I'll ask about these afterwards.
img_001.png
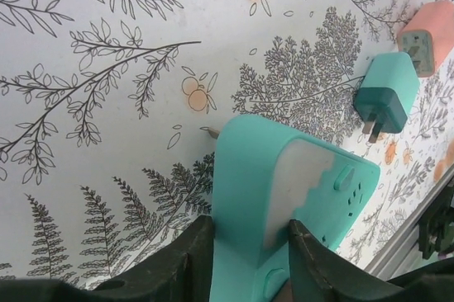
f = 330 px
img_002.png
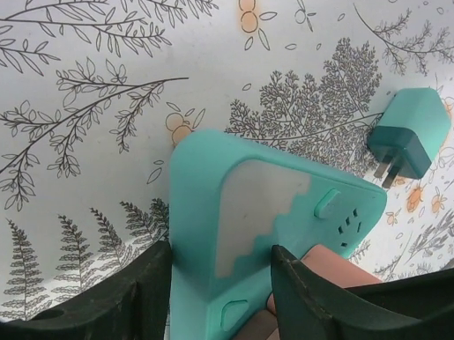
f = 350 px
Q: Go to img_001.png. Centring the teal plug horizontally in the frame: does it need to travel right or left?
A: left
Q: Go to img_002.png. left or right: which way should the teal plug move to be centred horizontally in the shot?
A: left
